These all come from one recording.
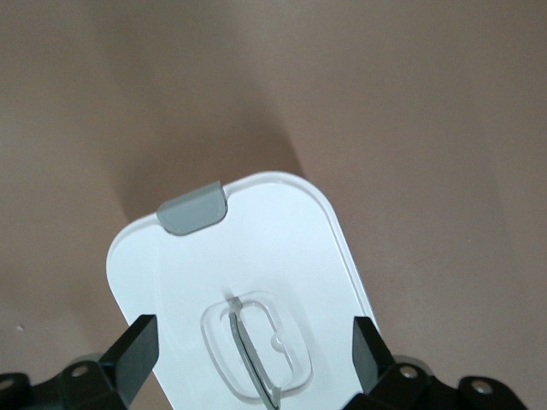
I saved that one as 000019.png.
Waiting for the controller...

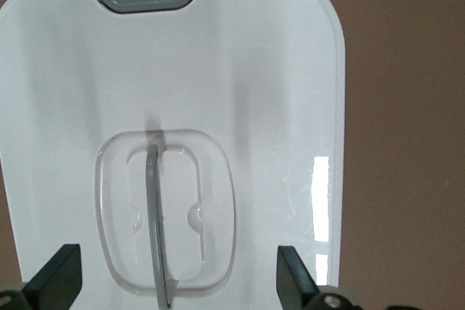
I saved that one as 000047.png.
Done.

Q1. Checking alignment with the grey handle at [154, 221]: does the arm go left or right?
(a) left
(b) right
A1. (a)

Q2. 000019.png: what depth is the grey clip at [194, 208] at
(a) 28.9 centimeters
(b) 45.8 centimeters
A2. (a)

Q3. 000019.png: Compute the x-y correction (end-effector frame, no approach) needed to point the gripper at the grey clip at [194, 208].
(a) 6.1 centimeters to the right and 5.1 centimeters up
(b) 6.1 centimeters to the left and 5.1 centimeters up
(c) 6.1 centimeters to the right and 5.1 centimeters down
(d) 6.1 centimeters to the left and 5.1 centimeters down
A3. (b)

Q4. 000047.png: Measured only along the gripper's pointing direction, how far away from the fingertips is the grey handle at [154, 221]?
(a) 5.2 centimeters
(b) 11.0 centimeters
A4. (a)

